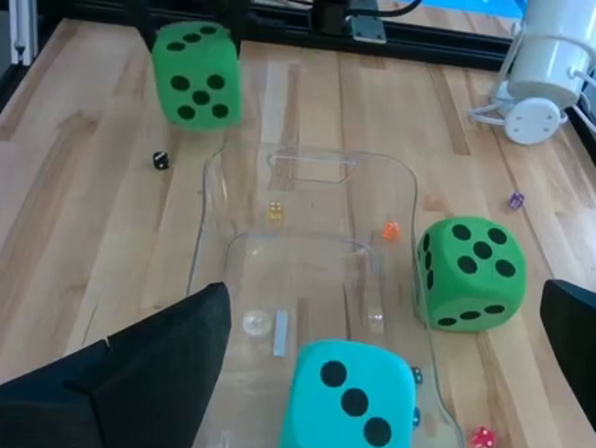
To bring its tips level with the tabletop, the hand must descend twenty-five centimetres.
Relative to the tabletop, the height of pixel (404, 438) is eight centimetres.
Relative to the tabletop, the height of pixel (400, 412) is eight centimetres.
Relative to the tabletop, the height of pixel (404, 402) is eight centimetres.
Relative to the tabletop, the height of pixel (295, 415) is eight centimetres.
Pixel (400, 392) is eight centimetres above the tabletop.
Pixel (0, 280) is zero centimetres above the tabletop.
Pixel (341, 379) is eight centimetres above the tabletop.
